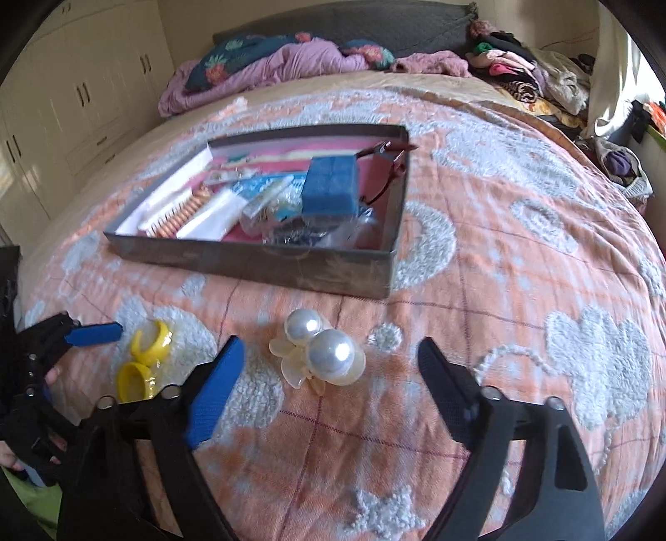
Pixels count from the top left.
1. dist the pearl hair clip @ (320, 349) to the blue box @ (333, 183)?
Close to 3.4in.
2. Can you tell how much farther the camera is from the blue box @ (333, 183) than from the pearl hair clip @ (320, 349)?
The blue box @ (333, 183) is farther by 1.0in.
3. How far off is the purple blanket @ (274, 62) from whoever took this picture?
About 41.3in.
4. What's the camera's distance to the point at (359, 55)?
It's about 40.5in away.
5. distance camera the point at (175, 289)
Somewhere near 7.1in.
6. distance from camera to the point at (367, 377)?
Roughly 4.9in.
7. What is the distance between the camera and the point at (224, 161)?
13.5in from the camera.
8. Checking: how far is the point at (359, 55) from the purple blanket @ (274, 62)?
I'd say 18.6in.
